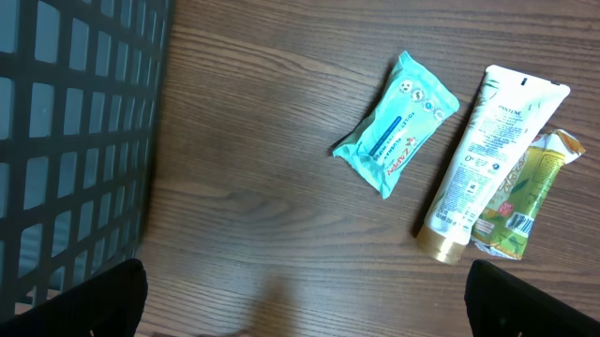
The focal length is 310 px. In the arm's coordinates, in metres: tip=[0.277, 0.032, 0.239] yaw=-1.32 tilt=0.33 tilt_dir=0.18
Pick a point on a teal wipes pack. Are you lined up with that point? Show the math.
Teal wipes pack: pixel (378, 149)
Spot straight below the gripper: (295, 171)
Error right in the image: about 0.084 m
Error up in the image: about 0.027 m
Image right, in the arm's axes = (cos(yaw), sin(yaw)) = (cos(-1.32), sin(-1.32)) = (0.248, -0.969)
Image up, in the arm's axes = (-sin(yaw), cos(yaw)) = (0.969, 0.248)
Move = error right * image right + error up * image up = 0.084 * (0.248, -0.969) + 0.027 * (0.969, 0.248) = (0.047, -0.075) m
Target = tip + move = (0.277, 0.032) + (0.047, -0.075) = (0.324, -0.043) m
Length of the move = sqrt(0.047^2 + (-0.075)^2) = 0.089 m
Lined up (within 0.02 m)? 0.089 >= 0.02, so no
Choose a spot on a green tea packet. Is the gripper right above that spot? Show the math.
Green tea packet: pixel (502, 226)
Spot straight below the gripper: (295, 171)
Error right in the image: about 0.209 m
Error up in the image: about -0.047 m
Image right, in the arm's axes = (cos(yaw), sin(yaw)) = (cos(-1.32), sin(-1.32)) = (0.248, -0.969)
Image up, in the arm's axes = (-sin(yaw), cos(yaw)) = (0.969, 0.248)
Move = error right * image right + error up * image up = 0.209 * (0.248, -0.969) + (-0.047) * (0.969, 0.248) = (0.006, -0.214) m
Target = tip + move = (0.277, 0.032) + (0.006, -0.214) = (0.283, -0.182) m
Length of the move = sqrt(0.006^2 + (-0.214)^2) = 0.214 m
Lined up (within 0.02 m)? 0.214 >= 0.02, so no
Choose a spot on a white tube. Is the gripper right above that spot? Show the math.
White tube: pixel (519, 99)
Spot straight below the gripper: (295, 171)
Error right in the image: about 0.229 m
Error up in the image: about 0.080 m
Image right, in the arm's axes = (cos(yaw), sin(yaw)) = (cos(-1.32), sin(-1.32)) = (0.248, -0.969)
Image up, in the arm's axes = (-sin(yaw), cos(yaw)) = (0.969, 0.248)
Move = error right * image right + error up * image up = 0.229 * (0.248, -0.969) + 0.080 * (0.969, 0.248) = (0.134, -0.202) m
Target = tip + move = (0.277, 0.032) + (0.134, -0.202) = (0.411, -0.170) m
Length of the move = sqrt(0.134^2 + (-0.202)^2) = 0.242 m
Lined up (within 0.02 m)? 0.242 >= 0.02, so no
